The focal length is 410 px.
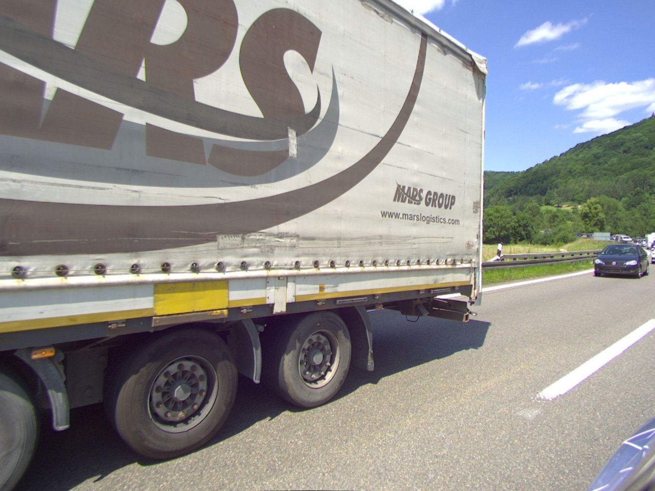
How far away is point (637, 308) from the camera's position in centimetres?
932

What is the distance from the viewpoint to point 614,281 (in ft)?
50.7

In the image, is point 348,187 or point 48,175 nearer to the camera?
point 48,175

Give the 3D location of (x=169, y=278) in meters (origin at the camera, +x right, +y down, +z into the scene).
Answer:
(-1.05, 0.21, 2.65)

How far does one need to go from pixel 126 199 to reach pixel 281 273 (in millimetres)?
1291

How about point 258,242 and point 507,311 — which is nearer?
point 258,242

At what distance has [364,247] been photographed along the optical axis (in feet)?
13.1

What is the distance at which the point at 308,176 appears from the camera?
346cm

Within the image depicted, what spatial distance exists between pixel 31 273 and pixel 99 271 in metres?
0.33

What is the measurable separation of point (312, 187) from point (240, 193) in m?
0.73

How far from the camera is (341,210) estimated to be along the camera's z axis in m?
3.76

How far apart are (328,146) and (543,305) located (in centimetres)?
799

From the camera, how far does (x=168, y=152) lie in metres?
2.63

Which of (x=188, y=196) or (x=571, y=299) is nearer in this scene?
(x=188, y=196)

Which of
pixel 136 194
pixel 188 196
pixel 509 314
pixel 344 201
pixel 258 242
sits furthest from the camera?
pixel 509 314

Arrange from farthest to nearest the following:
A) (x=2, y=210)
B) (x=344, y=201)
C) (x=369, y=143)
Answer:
(x=369, y=143) → (x=344, y=201) → (x=2, y=210)

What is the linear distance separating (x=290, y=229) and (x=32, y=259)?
179 cm

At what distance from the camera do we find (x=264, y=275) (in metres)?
3.18

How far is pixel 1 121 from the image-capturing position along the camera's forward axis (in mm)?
2018

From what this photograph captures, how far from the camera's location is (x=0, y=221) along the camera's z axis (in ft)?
6.64

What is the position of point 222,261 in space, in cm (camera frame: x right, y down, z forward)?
(-76, 11, 291)

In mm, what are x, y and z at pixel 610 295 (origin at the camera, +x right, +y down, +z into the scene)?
(7890, 1332, 11696)

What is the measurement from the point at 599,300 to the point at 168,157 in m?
11.6
